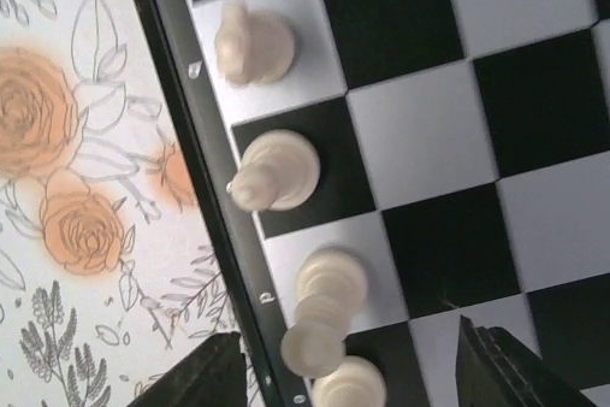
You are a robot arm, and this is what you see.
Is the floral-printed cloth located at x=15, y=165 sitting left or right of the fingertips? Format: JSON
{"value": "left"}
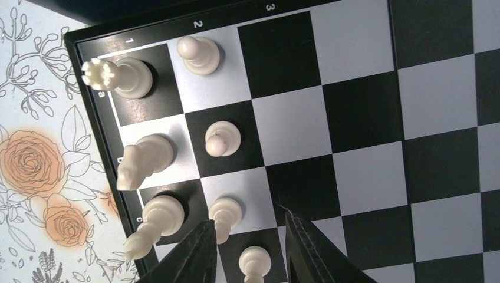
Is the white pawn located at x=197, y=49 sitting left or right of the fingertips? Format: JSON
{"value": "left"}
